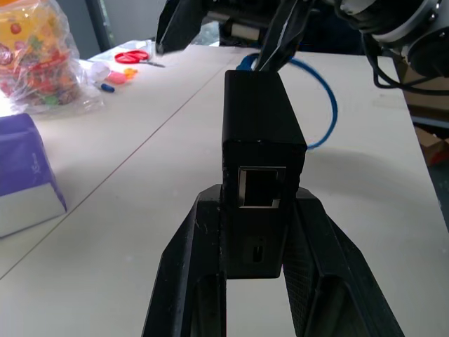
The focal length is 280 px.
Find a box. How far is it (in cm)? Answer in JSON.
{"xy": [31, 199], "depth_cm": 27.0}
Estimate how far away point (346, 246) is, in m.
0.069
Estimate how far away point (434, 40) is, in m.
0.236
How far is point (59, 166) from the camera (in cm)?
37.0
